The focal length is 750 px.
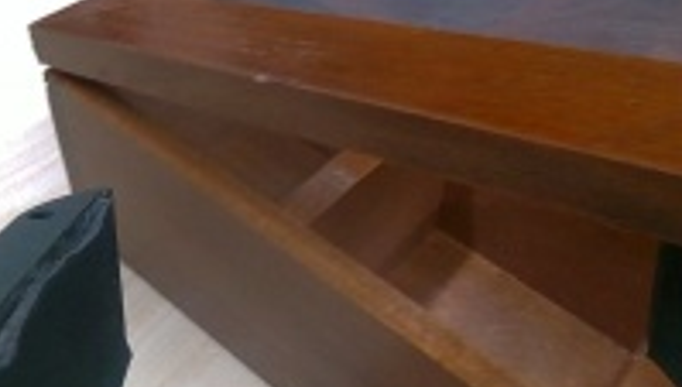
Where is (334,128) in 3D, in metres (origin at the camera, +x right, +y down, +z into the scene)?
(-0.001, -0.009, 0.105)

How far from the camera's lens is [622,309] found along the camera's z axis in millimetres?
181

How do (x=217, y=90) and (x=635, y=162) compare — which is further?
(x=217, y=90)

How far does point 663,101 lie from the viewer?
8.9 centimetres

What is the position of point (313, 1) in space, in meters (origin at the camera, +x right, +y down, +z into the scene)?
(-0.007, -0.045, 0.175)

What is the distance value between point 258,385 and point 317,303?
4.3 cm

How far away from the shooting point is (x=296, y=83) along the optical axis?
0.355 feet

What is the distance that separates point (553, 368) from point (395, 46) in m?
0.101

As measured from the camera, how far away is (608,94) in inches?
3.63

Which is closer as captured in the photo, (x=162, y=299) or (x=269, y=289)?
(x=269, y=289)

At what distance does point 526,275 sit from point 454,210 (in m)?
0.025

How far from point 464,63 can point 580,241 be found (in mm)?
92

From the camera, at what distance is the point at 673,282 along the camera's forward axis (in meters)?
0.090

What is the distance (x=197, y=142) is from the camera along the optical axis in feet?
0.522

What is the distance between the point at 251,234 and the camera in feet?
0.464

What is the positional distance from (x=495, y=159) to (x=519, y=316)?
10.9cm

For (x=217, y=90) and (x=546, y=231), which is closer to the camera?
(x=217, y=90)

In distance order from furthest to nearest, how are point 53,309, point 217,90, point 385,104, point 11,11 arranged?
point 11,11, point 217,90, point 385,104, point 53,309

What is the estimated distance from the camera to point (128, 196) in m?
0.170

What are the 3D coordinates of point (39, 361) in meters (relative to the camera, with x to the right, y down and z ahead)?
(-0.030, 0.017, 0.073)

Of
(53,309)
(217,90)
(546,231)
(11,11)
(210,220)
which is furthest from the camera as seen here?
(11,11)

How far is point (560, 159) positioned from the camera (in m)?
0.084

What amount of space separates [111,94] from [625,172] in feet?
0.389
